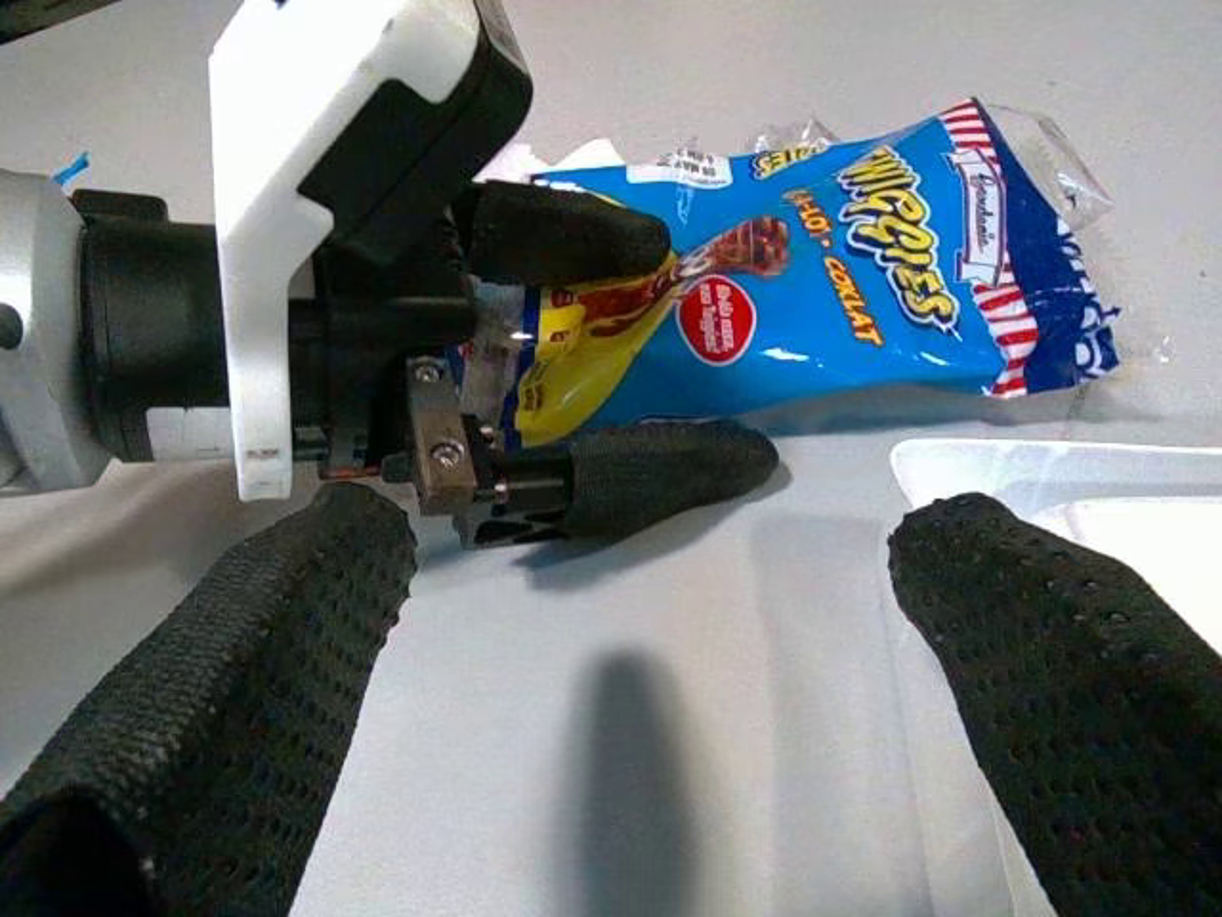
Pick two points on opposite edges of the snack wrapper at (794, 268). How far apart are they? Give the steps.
Real span: about 13.2 cm
Opposite edges: (527, 295), (1074, 240)
Apparent span = sqrt((1074 - 527)^2 + (295 - 240)^2) = 550 px
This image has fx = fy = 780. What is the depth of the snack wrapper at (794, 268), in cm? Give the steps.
Depth = focal length * real span / apparent span = 780 * 13.2 / 550 = 18.7 cm
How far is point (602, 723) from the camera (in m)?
0.149
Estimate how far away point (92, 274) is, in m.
0.130
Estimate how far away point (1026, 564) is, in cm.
7.5
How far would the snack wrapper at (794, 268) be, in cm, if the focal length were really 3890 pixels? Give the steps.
Depth = focal length * real span / apparent span = 3890 * 13.2 / 550 = 93.4 cm
